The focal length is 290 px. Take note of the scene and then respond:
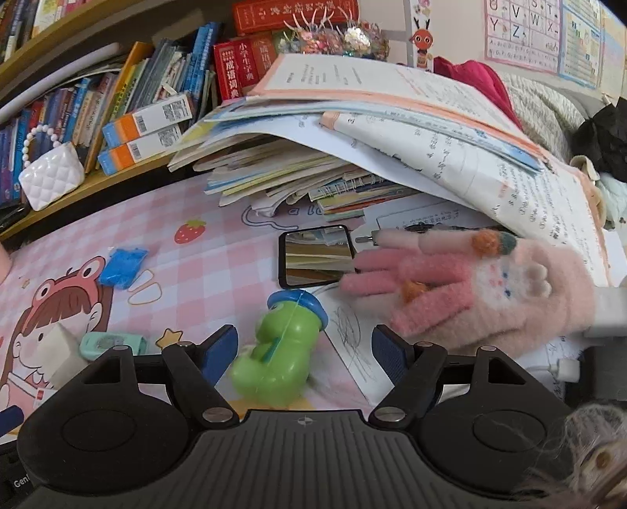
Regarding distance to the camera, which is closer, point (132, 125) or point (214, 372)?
point (214, 372)

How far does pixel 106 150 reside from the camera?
14.50 inches

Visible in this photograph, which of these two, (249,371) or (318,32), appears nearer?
(249,371)

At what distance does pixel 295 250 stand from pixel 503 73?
0.779 meters

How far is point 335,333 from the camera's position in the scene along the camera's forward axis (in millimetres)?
202

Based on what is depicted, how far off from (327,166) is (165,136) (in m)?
0.293

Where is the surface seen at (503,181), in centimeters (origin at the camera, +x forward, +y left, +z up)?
(16.5, -14.1, 5.5)

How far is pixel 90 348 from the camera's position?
0.188 meters

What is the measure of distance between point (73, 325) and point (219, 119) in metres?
0.253

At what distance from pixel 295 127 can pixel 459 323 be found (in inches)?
6.46

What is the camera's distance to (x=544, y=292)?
0.433 ft

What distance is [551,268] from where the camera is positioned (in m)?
0.136

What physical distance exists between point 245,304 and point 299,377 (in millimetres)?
97

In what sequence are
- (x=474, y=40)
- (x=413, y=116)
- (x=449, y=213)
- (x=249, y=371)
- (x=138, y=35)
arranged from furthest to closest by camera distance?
1. (x=474, y=40)
2. (x=138, y=35)
3. (x=449, y=213)
4. (x=413, y=116)
5. (x=249, y=371)

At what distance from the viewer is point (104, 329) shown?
22.7 centimetres

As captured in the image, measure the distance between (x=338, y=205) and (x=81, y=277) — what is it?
0.316 metres

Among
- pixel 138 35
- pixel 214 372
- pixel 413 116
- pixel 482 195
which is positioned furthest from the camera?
pixel 138 35

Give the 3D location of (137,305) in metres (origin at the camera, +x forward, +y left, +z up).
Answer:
(0.244, 0.157, -0.043)

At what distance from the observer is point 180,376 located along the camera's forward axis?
0.070 m

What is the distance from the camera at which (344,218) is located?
0.286m

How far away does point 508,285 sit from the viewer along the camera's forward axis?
0.476 feet

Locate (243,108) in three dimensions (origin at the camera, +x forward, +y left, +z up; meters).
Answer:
(0.222, 0.050, 0.129)
